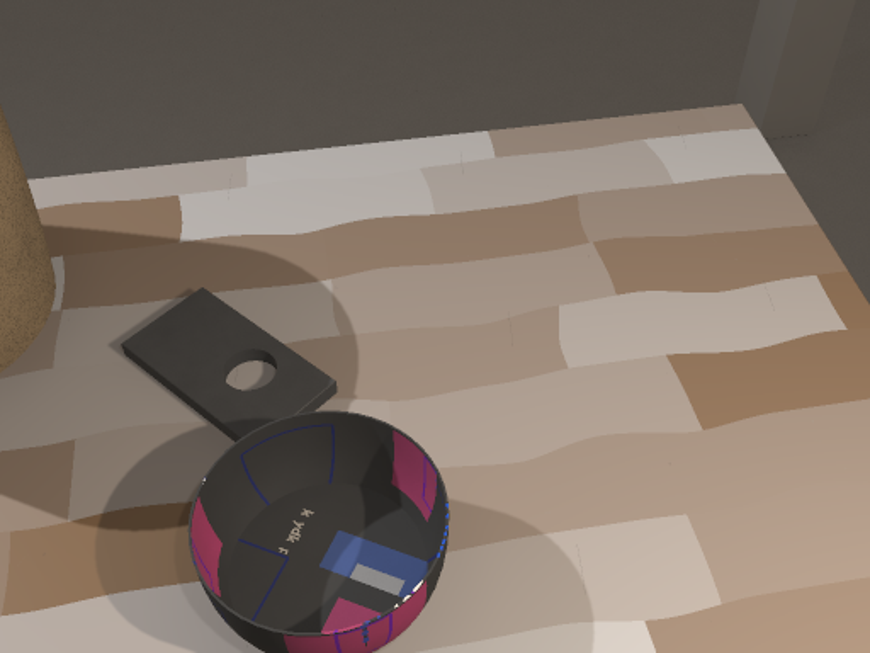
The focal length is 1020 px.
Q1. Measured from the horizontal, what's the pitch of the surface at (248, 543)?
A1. 1 degree.

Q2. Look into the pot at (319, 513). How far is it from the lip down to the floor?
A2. 52 millimetres.

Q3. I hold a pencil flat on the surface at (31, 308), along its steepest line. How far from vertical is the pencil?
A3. 5 degrees.

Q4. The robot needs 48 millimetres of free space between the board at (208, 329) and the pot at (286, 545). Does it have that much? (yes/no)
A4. No.

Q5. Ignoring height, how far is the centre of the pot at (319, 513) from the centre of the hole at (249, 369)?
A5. 142 millimetres.

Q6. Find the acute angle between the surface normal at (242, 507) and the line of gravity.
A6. 70 degrees.

